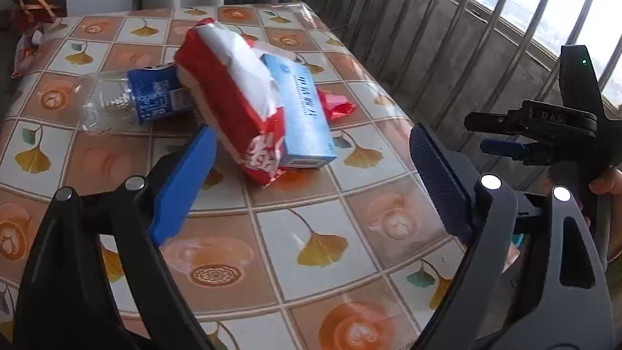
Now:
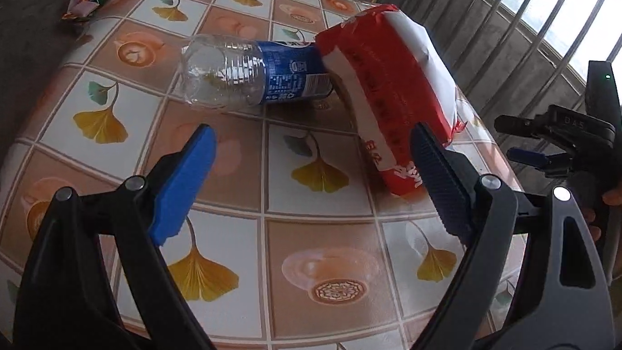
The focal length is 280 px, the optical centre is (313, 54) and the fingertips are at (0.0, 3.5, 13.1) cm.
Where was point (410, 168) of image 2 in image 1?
[249, 161]
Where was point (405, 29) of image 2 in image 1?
[212, 39]
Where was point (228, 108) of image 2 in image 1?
[117, 130]
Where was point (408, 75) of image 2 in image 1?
[223, 78]
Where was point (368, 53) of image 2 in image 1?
[198, 64]
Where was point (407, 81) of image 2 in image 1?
[224, 83]
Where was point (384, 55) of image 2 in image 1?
[206, 64]
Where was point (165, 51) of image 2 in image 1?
[75, 92]
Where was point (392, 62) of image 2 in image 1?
[212, 69]
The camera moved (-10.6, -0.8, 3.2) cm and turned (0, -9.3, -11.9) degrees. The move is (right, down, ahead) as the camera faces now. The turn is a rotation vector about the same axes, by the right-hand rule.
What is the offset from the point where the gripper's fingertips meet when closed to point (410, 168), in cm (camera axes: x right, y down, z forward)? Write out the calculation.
Match in image 1: (249, 161)
Lens distortion: too large to triangulate
Depth by eye ≈ 18.8 cm
Right of the camera ≈ 7.2 cm
Down from the camera ≈ 8.6 cm
Offset = (right, down, depth) − fingertips = (7.2, 8.6, 18.8) − (0.0, 3.5, 13.1) = (7.2, 5.1, 5.7) cm
If I closed now, would that point be between the fingertips? no
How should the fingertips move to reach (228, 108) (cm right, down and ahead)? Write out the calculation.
Match in image 1: (117, 130)
Lens distortion: too large to triangulate
Depth by eye ≈ 24.6 cm
Right of the camera ≈ -7.9 cm
Down from the camera ≈ 5.0 cm
Offset = (right, down, depth) − fingertips = (-7.9, 5.0, 24.6) − (0.0, 3.5, 13.1) = (-7.9, 1.5, 11.5) cm
If I closed now, would that point be between the fingertips? no
